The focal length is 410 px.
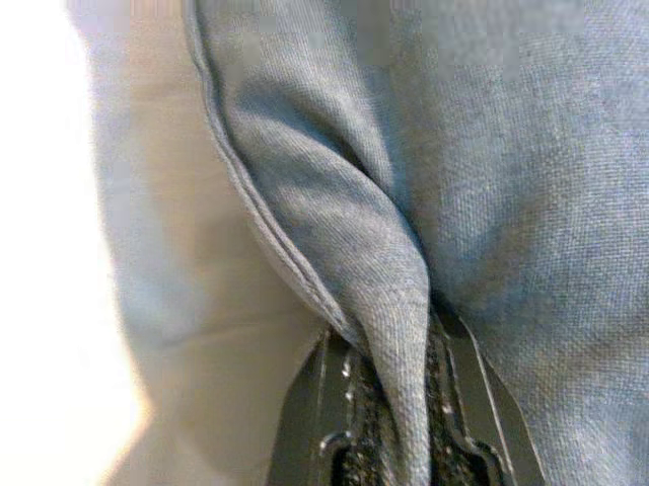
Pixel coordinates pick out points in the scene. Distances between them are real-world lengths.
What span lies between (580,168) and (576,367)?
4.1 centimetres

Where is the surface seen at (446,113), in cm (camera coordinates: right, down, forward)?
(2.5, -2.7, 8.6)

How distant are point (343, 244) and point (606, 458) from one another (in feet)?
0.227

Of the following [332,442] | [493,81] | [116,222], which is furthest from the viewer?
[116,222]

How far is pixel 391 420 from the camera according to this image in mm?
68

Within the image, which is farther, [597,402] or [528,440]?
[597,402]

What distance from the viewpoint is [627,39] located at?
0.084 metres

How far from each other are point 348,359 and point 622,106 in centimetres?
7.2

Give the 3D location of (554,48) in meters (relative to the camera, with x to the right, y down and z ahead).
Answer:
(0.045, -0.039, 0.083)

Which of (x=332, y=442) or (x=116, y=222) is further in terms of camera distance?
(x=116, y=222)

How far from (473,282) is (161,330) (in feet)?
0.332

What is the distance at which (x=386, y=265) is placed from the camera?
0.261ft

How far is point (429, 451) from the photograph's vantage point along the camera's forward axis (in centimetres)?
6.5

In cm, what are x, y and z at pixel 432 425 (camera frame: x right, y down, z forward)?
(1.7, 2.9, 6.8)

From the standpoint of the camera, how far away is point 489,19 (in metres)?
0.084

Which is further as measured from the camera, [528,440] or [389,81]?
[389,81]

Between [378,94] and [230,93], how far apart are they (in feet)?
0.117

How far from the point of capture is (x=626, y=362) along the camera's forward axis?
0.276ft

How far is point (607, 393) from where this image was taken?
0.280 ft

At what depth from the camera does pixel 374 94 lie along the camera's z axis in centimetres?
9.6

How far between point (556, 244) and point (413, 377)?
1.56 inches

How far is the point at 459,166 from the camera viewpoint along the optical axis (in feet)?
0.285

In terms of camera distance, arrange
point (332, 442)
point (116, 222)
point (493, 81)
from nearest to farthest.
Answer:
point (332, 442), point (493, 81), point (116, 222)
